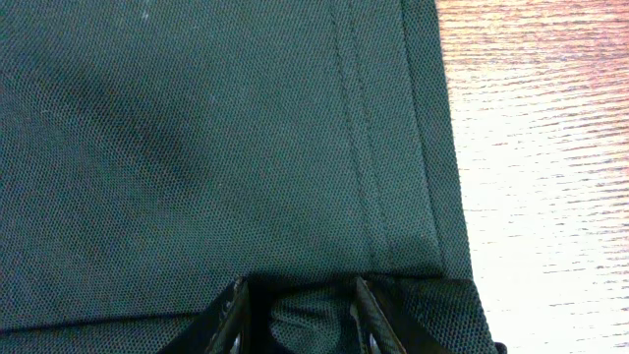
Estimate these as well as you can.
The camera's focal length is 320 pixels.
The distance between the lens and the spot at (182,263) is 9.5cm.
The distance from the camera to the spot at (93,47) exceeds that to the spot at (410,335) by 3.1cm.
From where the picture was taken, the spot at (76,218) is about 9.5cm away.
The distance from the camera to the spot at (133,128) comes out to 9.3cm.
